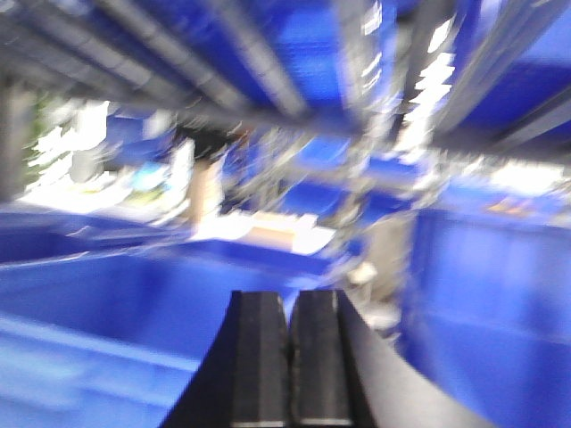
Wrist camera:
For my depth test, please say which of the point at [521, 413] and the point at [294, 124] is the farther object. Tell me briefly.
I think the point at [294, 124].

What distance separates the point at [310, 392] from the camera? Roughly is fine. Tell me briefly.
8cm, roughly.

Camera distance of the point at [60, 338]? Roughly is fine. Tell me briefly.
It's 28cm away.

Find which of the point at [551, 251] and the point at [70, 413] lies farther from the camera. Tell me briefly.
The point at [551, 251] sits farther back.

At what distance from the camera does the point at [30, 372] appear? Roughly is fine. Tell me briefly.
The depth is 28cm.

